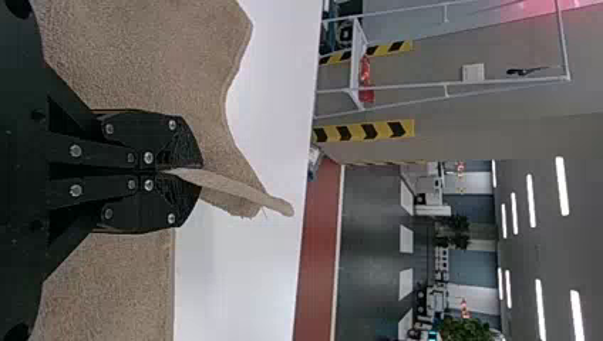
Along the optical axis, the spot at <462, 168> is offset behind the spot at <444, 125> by 10.04 m.
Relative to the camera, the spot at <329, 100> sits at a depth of 2.37 m.
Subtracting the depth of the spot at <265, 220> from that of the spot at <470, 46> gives 1.60 m.
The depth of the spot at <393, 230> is 5.78 m.
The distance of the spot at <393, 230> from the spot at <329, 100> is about 4.07 m.
